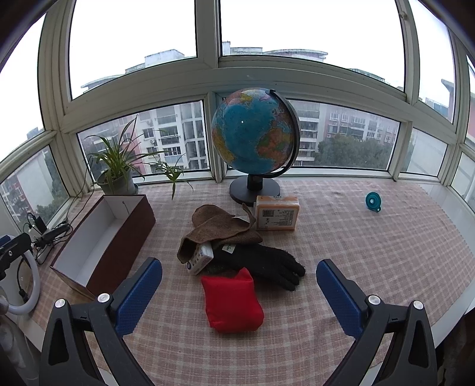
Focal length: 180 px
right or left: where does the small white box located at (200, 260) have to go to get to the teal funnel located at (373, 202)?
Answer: right
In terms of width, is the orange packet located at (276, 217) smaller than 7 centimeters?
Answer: No.
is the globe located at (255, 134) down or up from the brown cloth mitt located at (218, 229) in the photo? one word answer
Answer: up
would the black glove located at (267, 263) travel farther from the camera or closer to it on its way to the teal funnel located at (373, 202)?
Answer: farther
